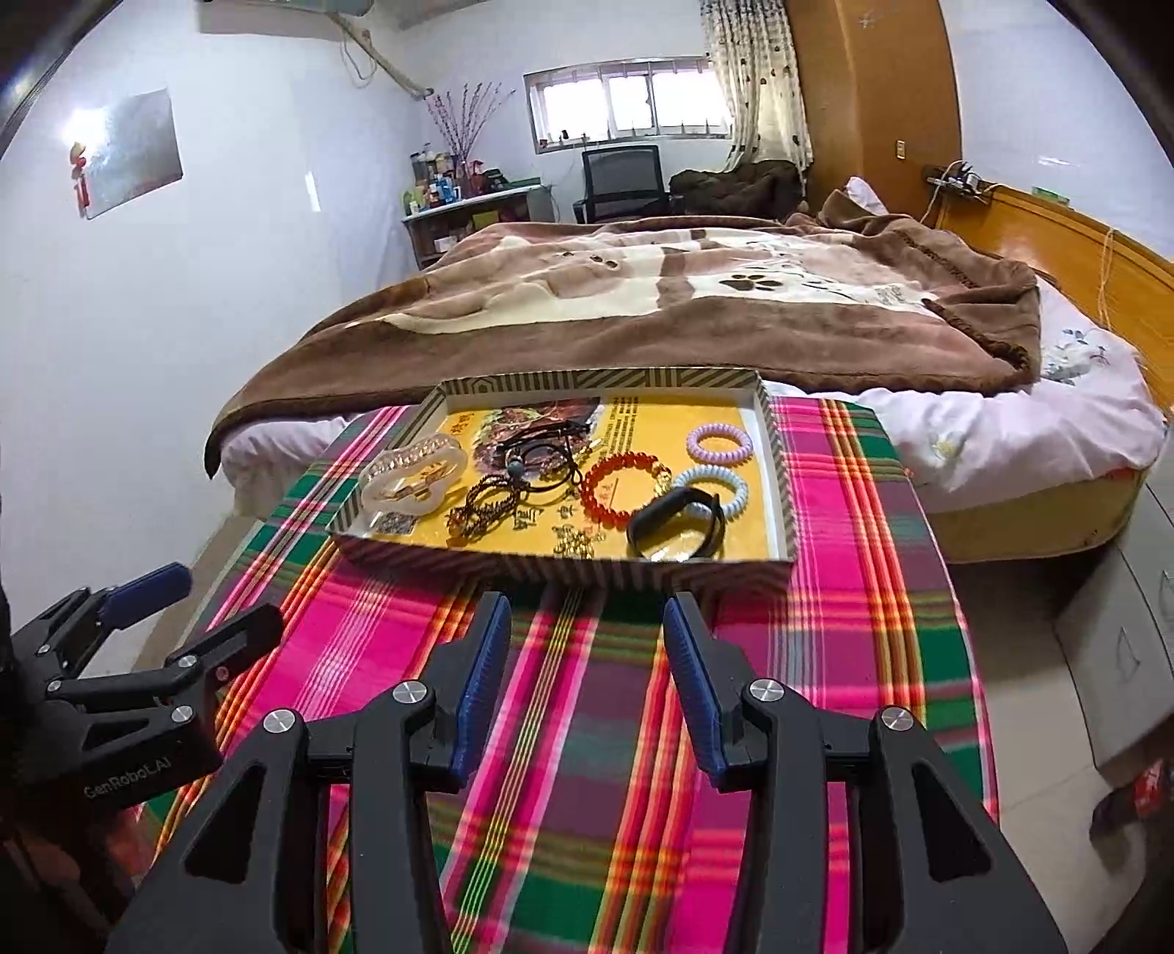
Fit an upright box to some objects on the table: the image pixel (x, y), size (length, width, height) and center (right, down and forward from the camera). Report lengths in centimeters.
1. shallow cardboard tray: [349, 528], [35.9, 24.5, 3.2], [-2.6, -1.6, 35.9] cm

